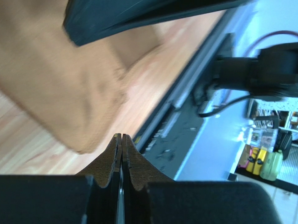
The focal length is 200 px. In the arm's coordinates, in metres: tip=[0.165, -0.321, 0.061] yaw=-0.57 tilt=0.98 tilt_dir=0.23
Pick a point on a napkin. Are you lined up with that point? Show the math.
Napkin: at (61, 80)
Where the gripper would land if lowered vertically: (76, 123)
Offset right in the image: about -0.013 m
Offset up in the image: about 0.041 m
Image right, in the arm's axes = (cos(yaw), sin(yaw)) = (cos(-0.57), sin(-0.57)) = (0.842, -0.540)
Image up, in the arm's axes = (-sin(yaw), cos(yaw)) = (0.540, 0.842)
Move = offset right * image right + offset up * image up = -0.013 * (0.842, -0.540) + 0.041 * (0.540, 0.842) = (0.011, 0.042) m
Goal = tip + move = (0.165, -0.321) + (0.011, 0.042) = (0.176, -0.279) m
Distance to move = sqrt(0.011^2 + 0.042^2) = 0.043 m
Lined up (within 0.02 m)? 0.043 >= 0.02, so no
